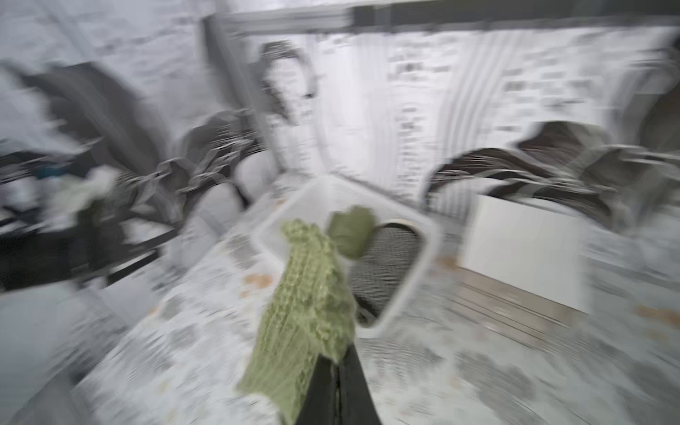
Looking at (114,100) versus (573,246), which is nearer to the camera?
(573,246)

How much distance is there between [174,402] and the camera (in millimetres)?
453

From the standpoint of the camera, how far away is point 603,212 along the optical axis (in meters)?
0.456

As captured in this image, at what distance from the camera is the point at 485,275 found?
0.368 metres

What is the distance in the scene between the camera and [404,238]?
0.482m

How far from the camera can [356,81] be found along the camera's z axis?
545 mm

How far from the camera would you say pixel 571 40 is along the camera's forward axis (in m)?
0.336

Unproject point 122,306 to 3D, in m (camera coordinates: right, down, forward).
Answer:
(-0.543, 0.223, 0.600)

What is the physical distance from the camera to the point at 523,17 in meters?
0.338

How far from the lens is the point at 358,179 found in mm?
742

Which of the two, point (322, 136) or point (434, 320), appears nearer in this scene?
point (434, 320)

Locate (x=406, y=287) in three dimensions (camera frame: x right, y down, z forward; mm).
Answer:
(122, 122, 414)

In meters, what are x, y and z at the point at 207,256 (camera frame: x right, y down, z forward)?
(-0.366, 0.115, 0.670)

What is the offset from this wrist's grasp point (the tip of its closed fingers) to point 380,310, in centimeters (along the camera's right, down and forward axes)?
(7.3, 10.4, 30.8)

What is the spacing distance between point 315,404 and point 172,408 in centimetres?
57.4

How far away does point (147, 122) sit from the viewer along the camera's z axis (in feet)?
1.776

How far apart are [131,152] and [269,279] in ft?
1.342

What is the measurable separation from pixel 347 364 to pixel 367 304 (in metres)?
0.347

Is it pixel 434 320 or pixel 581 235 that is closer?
pixel 581 235

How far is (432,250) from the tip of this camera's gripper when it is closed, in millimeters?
401

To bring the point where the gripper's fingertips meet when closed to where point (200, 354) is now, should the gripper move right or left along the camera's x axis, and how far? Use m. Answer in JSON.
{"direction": "left", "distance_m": 0.288}

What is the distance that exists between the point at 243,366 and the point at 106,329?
15.59 inches

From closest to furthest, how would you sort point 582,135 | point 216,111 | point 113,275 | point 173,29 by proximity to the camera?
point 113,275
point 582,135
point 173,29
point 216,111

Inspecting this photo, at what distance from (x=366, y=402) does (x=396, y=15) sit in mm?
519

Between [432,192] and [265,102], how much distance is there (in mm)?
557

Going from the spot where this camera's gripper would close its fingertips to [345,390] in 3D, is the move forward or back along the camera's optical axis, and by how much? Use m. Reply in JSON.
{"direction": "back", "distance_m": 0.028}

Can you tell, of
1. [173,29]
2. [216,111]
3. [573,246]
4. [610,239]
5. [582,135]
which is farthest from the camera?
[216,111]
